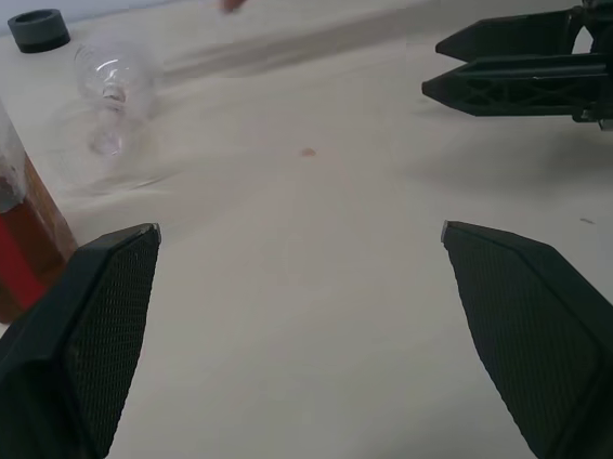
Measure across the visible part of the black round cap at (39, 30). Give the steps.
Real span ≈ 6.3 cm
Opposite edges: (14, 39), (64, 22)
Span in pixels = √((64 − 14)² + (39 − 22)²) = 53 px
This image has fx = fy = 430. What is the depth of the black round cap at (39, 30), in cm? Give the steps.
Distance = focal length × real span / span in pixels = 430 × 6.3 / 53 = 51.1 cm
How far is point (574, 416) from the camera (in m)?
0.061
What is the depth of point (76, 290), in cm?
6.6
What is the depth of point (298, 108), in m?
0.347
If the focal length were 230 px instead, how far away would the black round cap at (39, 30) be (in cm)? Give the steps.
Distance = focal length × real span / span in pixels = 230 × 6.3 / 53 = 27.3 cm
